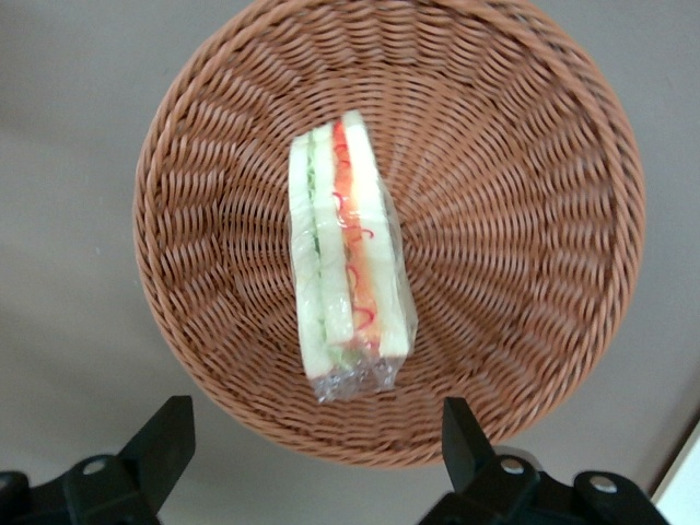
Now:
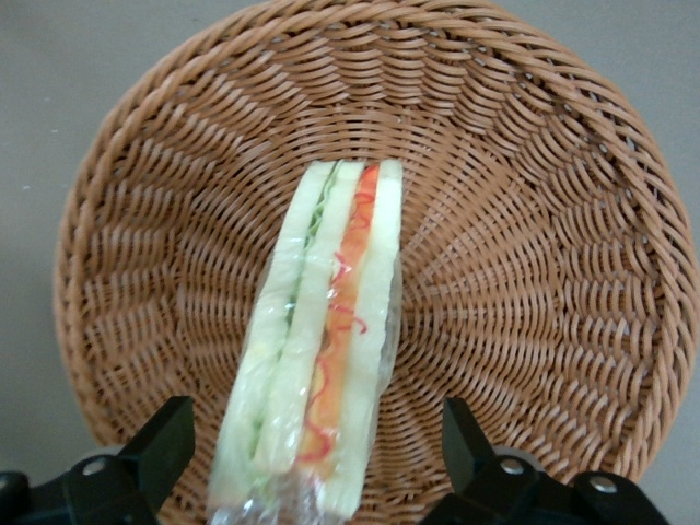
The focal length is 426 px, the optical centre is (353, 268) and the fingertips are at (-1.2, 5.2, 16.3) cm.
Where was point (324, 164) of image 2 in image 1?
[302, 137]
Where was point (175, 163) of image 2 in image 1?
[195, 183]
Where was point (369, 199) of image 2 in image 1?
[344, 147]
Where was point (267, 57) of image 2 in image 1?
[229, 75]
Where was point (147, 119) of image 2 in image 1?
[164, 156]
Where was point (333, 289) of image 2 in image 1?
[340, 217]
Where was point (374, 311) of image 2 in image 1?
[375, 220]
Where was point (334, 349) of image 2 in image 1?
[355, 255]
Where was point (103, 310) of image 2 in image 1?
[188, 311]
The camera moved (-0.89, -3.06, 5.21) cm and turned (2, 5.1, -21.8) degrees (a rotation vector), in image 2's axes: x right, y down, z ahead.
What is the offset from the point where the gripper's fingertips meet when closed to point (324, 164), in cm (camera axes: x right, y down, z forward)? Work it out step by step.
Same point in image 1: (302, 137)
Lens distortion: small
Corrected for the turn = (302, 137) rotated by (-2, -5.1, 21.8) degrees = (315, 135)
Disparity in y = 135 - 164 = -29 px
Pixels from centre = 135 - 268 = -133 px
Depth = (focal length × move down - pixels from centre × move ahead) / disparity = (426 × (-3.06) - (-133) × 5.21) / (-29) = (-1303.56 - (-692.93)) / (-29) = -610.63 / (-29) = 21.1 cm
Right of the camera = (x - centre x) × depth / focal length = (324 - 353) × 21.1 / 426 = -1.4 cm
Down from the camera = (y - centre y) × depth / focal length = (164 - 268) × 21.1 / 426 = -5.2 cm
From the fingertips = (right, down, depth) - fingertips = (-1.4, -5.2, 21.1) - (-1.2, 5.2, 16.3) = (-0.2, -10.4, 4.8) cm
If I closed now, would that point be between the fingertips? no
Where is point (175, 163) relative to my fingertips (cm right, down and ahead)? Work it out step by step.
Same point in image 1: (195, 183)
Lens distortion: small
Corrected for the turn = (195, 183) rotated by (-2, -5.1, 21.8) degrees = (195, 134)
Disparity in y = 134 - 163 = -29 px
Pixels from centre = 134 - 268 = -134 px
Depth = (focal length × move down - pixels from centre × move ahead) / disparity = (426 × (-3.06) - (-134) × 5.21) / (-29) = (-1303.56 - (-698.14)) / (-29) = -605.42 / (-29) = 20.9 cm
Right of the camera = (x - centre x) × depth / focal length = (175 - 353) × 20.9 / 426 = -8.7 cm
Down from the camera = (y - centre y) × depth / focal length = (163 - 268) × 20.9 / 426 = -5.2 cm
From the fingertips = (right, down, depth) - fingertips = (-8.7, -5.2, 20.9) - (-1.2, 5.2, 16.3) = (-7.5, -10.4, 4.6) cm
If I closed now, would that point be between the fingertips? no
